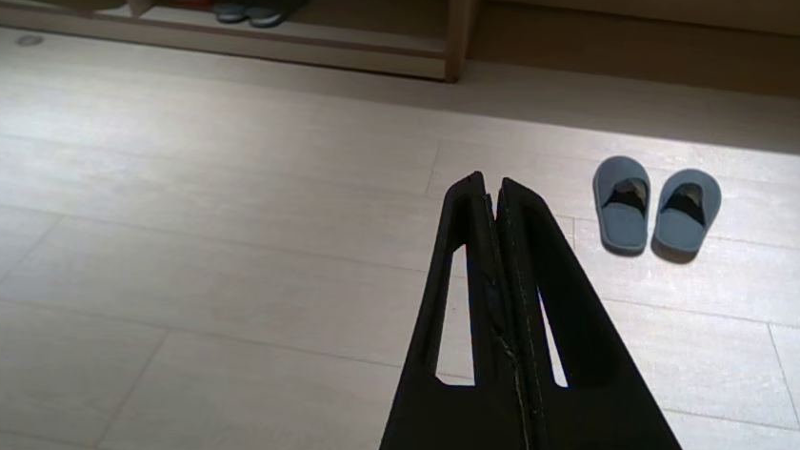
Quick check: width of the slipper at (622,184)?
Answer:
9.6 cm
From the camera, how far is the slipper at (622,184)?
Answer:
116.9 cm
